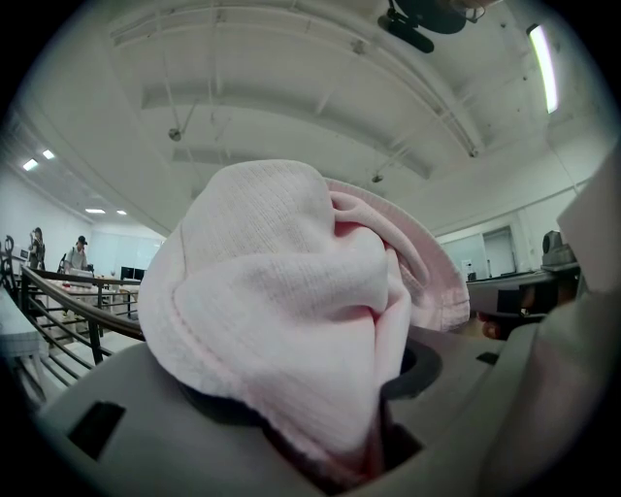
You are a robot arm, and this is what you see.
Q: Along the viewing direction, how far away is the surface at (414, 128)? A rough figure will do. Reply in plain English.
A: Approximately 1.7 m.
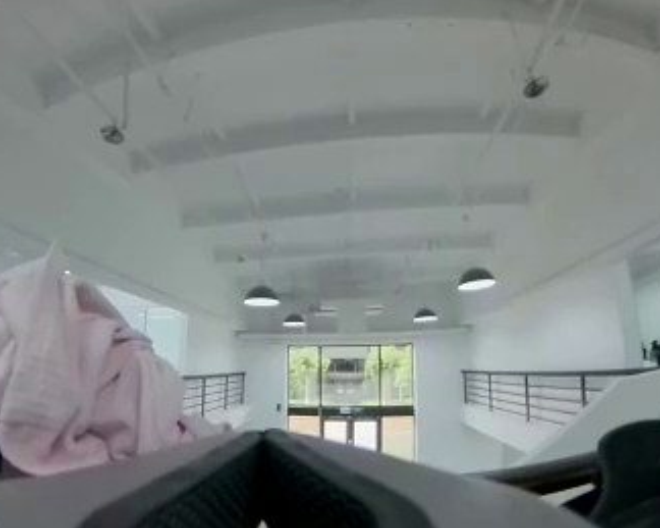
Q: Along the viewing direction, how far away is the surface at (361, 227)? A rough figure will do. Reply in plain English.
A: Approximately 5.2 m.
